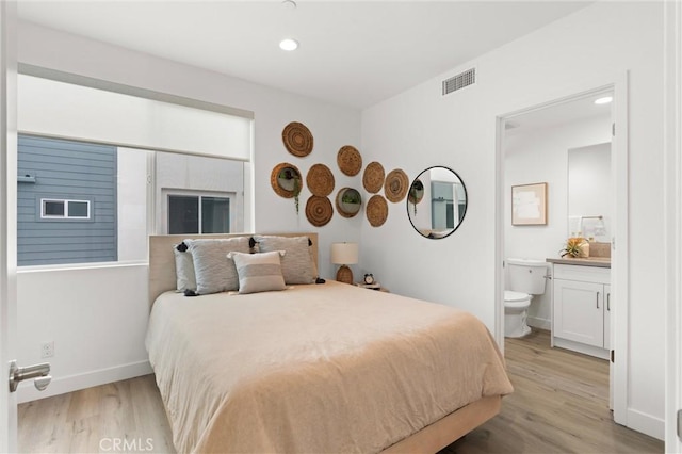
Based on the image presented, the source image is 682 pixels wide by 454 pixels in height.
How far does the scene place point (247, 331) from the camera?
1689mm

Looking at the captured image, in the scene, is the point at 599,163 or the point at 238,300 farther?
the point at 599,163

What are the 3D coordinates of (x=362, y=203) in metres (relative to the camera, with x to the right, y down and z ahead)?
(0.28, -0.31, 4.25)

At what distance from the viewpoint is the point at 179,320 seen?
6.56 feet

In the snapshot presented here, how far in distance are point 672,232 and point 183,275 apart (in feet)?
9.76

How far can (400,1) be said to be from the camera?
223cm

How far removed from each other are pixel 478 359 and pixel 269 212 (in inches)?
97.0

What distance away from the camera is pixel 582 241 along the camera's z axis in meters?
3.63

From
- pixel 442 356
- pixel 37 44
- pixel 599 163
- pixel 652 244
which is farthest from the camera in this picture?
pixel 599 163

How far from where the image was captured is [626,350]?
210 cm

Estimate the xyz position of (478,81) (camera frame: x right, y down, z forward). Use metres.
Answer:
(1.23, -1.29, 2.94)

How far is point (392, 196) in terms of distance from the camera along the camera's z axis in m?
3.83

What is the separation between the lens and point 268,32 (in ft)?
8.34

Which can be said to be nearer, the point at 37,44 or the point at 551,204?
the point at 37,44

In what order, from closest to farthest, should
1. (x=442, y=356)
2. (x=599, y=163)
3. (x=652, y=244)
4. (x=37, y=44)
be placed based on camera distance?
(x=442, y=356) < (x=652, y=244) < (x=37, y=44) < (x=599, y=163)

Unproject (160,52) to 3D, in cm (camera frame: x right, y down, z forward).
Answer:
(-155, -149, 284)

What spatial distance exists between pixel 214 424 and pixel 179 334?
0.87 m

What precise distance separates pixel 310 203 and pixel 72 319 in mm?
2358

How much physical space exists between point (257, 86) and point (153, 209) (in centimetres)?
161

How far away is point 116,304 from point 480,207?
3194 millimetres

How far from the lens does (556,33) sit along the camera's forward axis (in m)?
2.43

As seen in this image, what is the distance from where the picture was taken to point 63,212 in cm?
261

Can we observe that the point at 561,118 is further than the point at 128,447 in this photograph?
Yes
